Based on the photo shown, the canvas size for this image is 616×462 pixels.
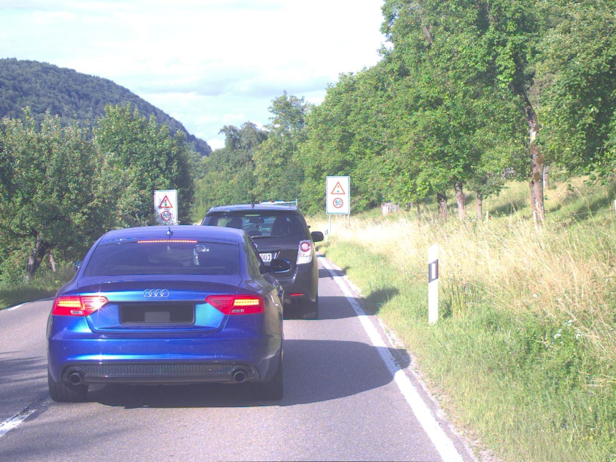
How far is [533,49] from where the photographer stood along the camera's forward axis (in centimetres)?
3063

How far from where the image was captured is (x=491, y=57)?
96.8 ft

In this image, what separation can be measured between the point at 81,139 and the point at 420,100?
13.3 m

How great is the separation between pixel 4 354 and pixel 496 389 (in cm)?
625

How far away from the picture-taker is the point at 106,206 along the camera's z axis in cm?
5041

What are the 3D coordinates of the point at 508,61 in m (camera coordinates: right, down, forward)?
(4.52, -3.78, 29.66)

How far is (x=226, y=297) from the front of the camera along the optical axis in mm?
9520

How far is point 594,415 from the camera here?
881cm

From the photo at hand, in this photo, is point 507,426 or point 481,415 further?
point 481,415

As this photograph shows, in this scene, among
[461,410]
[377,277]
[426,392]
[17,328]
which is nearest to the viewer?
[461,410]

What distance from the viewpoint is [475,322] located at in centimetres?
1546

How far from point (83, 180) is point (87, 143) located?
152 cm

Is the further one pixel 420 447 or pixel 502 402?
pixel 502 402

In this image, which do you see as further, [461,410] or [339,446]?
[461,410]

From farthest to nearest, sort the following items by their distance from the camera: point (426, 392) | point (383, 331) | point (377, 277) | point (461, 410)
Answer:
point (377, 277), point (383, 331), point (426, 392), point (461, 410)

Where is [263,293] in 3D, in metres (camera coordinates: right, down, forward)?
(-0.33, 0.45, 9.58)

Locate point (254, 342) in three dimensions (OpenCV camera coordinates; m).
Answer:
(-0.39, 0.79, 9.51)

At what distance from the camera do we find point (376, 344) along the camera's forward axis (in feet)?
49.3

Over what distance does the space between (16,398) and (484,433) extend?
411 cm

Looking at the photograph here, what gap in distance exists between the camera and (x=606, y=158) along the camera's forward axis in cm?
2601

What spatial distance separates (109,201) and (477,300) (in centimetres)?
3262

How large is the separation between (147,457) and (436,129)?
35.6 metres

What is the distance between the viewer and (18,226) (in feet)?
159
